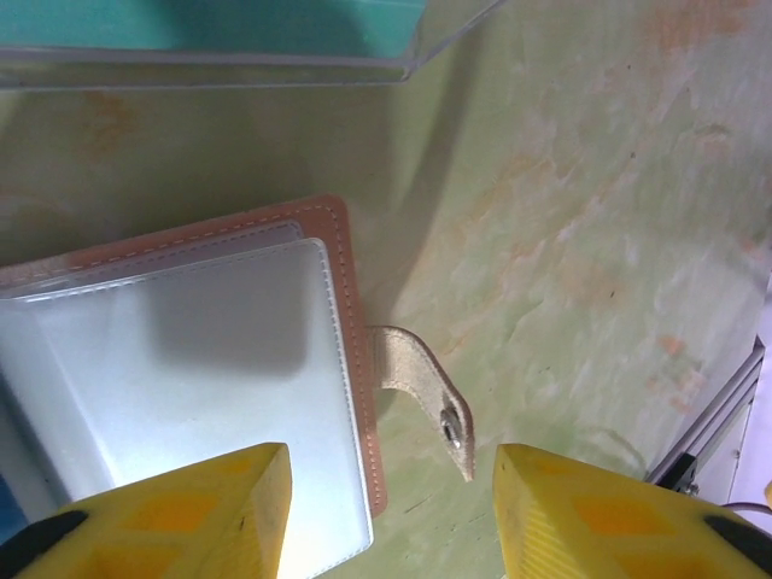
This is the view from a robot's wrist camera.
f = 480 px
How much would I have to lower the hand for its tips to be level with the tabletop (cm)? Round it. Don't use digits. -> five centimetres
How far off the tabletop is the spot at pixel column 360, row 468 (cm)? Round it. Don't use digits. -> two centimetres
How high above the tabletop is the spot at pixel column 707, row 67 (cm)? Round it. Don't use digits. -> zero centimetres
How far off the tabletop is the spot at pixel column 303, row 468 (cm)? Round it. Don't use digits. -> two centimetres
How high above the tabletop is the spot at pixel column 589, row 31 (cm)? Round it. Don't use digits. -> zero centimetres
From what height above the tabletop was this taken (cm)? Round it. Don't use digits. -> eleven centimetres
